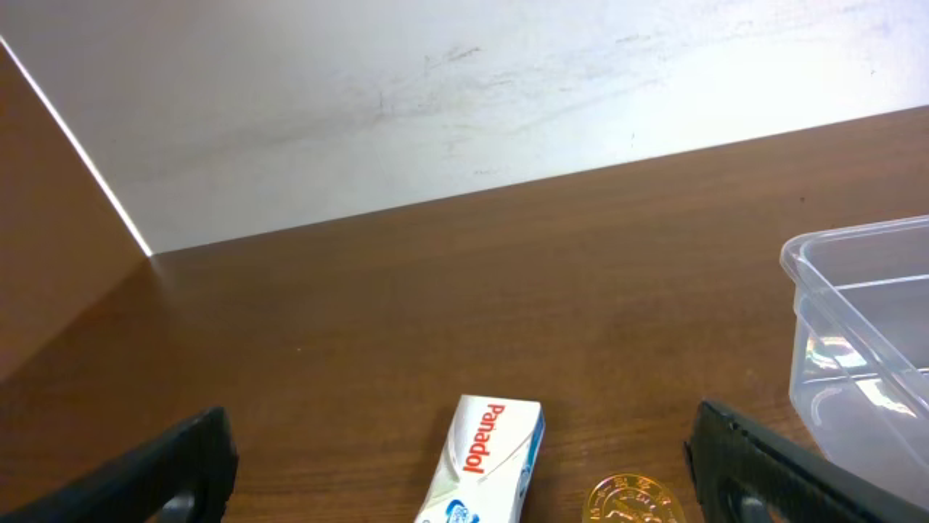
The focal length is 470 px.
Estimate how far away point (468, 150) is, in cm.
60.4
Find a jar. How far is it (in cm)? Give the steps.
Location: (633, 500)
Edges: (588, 498), (675, 498)
Span in pixels = 675 - 588 = 87 px
Physical span: about 3.4 cm
Depth = focal length * physical span / span in pixels = 470 * 3.4 / 87 = 18.4 cm
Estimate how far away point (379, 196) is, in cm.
64.3
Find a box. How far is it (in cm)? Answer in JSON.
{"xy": [484, 464], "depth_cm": 24.2}
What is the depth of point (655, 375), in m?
0.305
